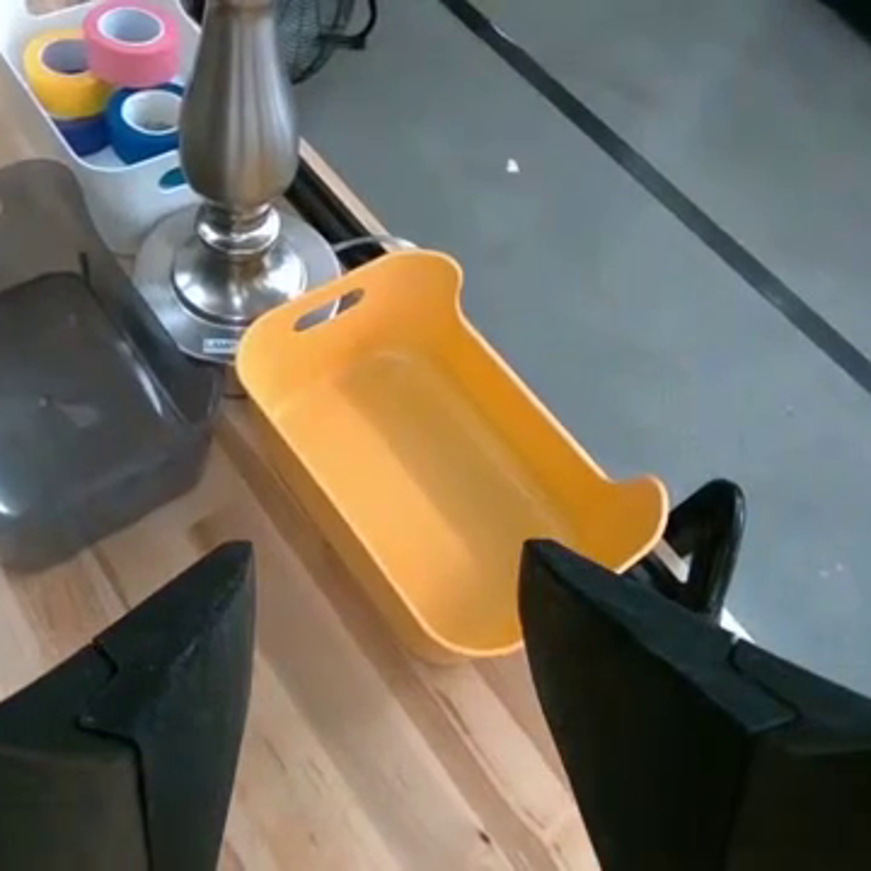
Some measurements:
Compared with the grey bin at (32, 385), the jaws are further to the right in the image.
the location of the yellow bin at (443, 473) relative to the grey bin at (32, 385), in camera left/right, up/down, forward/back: 24.0 cm right, 5.1 cm down and 0.4 cm back
